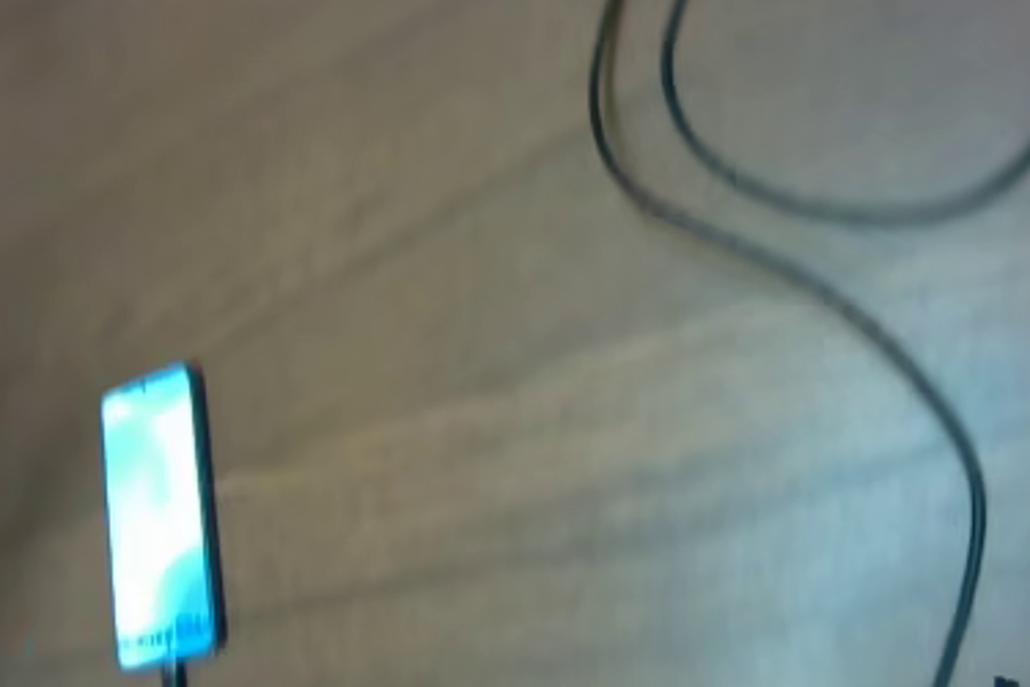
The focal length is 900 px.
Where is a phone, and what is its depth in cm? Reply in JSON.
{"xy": [166, 575], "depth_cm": 48.4}
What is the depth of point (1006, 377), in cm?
32.8
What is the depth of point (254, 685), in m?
0.46
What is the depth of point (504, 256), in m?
0.43
